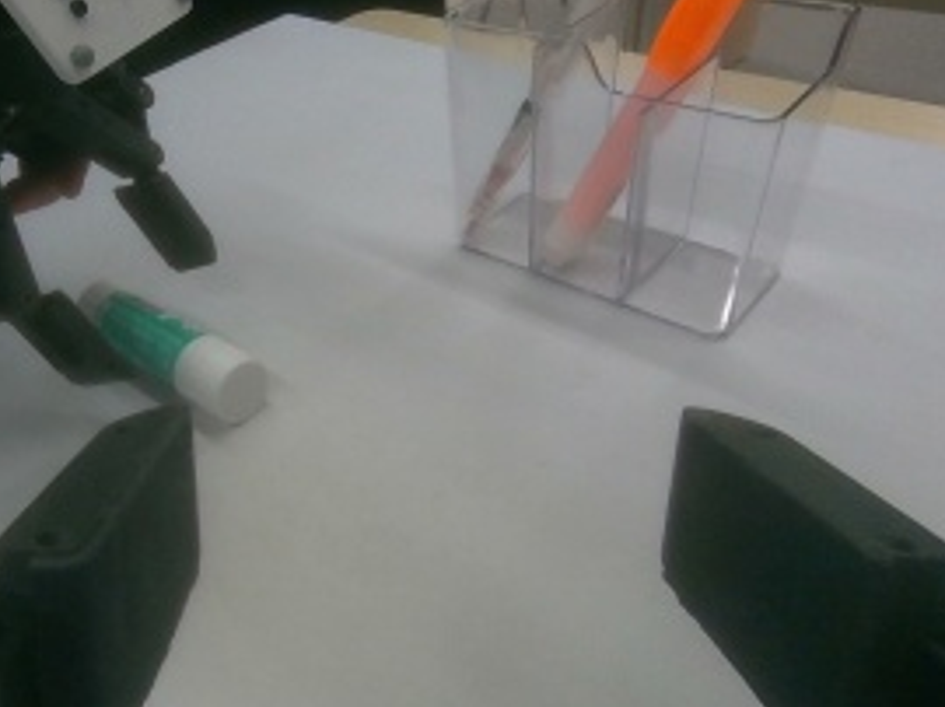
Input: Measuring distance in pixels from the image's bottom edge, which of the glue stick @ (187, 358) or the orange marker @ (607, 166) is farther?
Output: The orange marker.
Input: If a tool sweeps the glue stick @ (187, 358) rightward in the camera image, does the glue stick @ (187, 358) get closer to the orange marker @ (607, 166)?
Output: Yes.
Input: To wedge a folded napkin into the gap between the orange marker @ (607, 166) and the glue stick @ (187, 358), which side of the glue stick @ (187, 358) should it go against, from the camera's view: right or left?
Output: Right.
